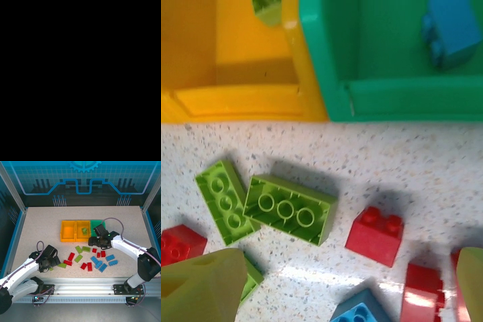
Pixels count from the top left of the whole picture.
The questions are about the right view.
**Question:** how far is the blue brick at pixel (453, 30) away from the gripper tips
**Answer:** 0.128 metres.

